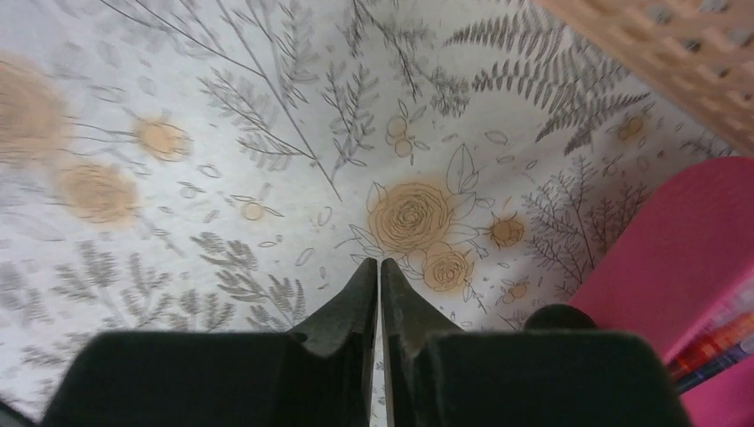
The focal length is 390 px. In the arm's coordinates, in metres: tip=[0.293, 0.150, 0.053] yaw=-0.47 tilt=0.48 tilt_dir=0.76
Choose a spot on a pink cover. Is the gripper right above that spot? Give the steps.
Pink cover: pixel (677, 266)
Going straight down, the gripper lands at: (363, 216)
Gap right in the picture ≈ 0.105 m
Gap up in the picture ≈ 0.005 m (measured in the arm's xy plane; from this camera angle, the point appears below the landing spot)
Picture right, in the arm's axes = (cos(yaw), sin(yaw)) = (cos(-0.47), sin(-0.47)) = (0.892, -0.453)
Picture up, in the arm's axes = (-sin(yaw), cos(yaw)) = (0.453, 0.892)
Move = gap right · picture right + gap up · picture up = 0.105 · (0.892, -0.453) + 0.005 · (0.453, 0.892) = (0.096, -0.043) m
Goal = tip + move = (0.293, 0.150) + (0.096, -0.043) = (0.389, 0.107) m
Length of the move = √(0.096² + (-0.043)²) = 0.105 m
Lined up (within 0.02 m)? 0.105 ≥ 0.02, so no
